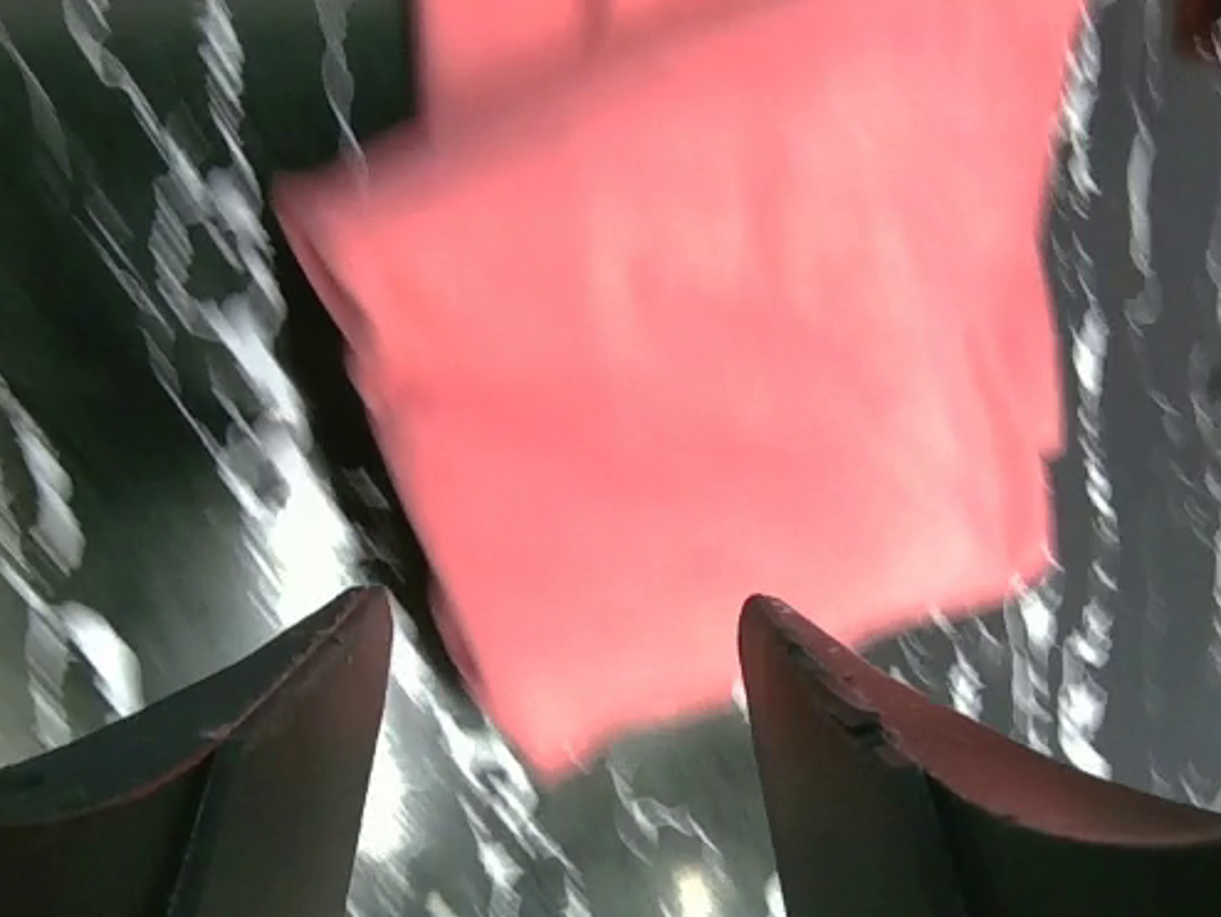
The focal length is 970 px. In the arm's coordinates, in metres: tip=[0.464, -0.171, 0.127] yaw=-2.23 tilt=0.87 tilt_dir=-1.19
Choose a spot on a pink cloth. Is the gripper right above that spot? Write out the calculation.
Pink cloth: at (685, 295)
Going straight down, the gripper lands at: (341, 514)
Error right in the image ≈ 0.071 m
Error up in the image ≈ 0.056 m
Image right, in the arm's axes = (cos(yaw), sin(yaw)) = (cos(-2.23), sin(-2.23)) = (-0.612, -0.790)
Image up, in the arm's axes = (-sin(yaw), cos(yaw)) = (0.790, -0.612)
Move = error right × image right + error up × image up = 0.071 × (-0.612, -0.790) + 0.056 × (0.790, -0.612) = (0.001, -0.090) m
New position = tip + move = (0.464, -0.171) + (0.001, -0.090) = (0.465, -0.261) m
Length of the move = √(0.001² + (-0.090)²) = 0.090 m
Lined up (within 0.02 m)? 0.090 ≥ 0.02, so no
